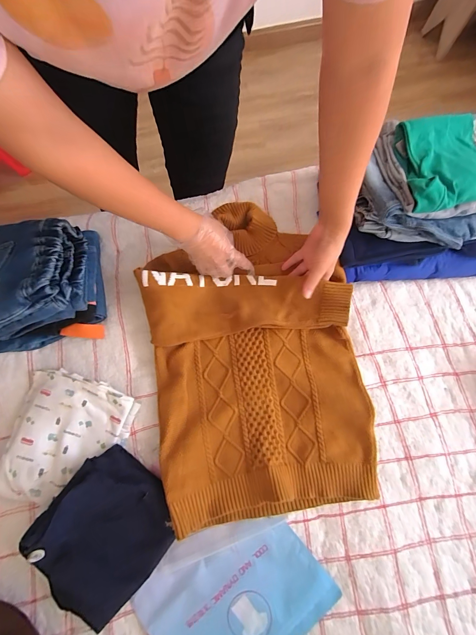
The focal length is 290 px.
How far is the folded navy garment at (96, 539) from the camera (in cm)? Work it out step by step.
Edges: (158, 477), (53, 598)
Physical size ~ 24.5 cm
Size in the image = sqrt((158 - 53)**2 + (598 - 477)**2) = 160 px
Distance = focal length * physical size / size in the image = 290 * 24.5 / 160 = 44.4 cm
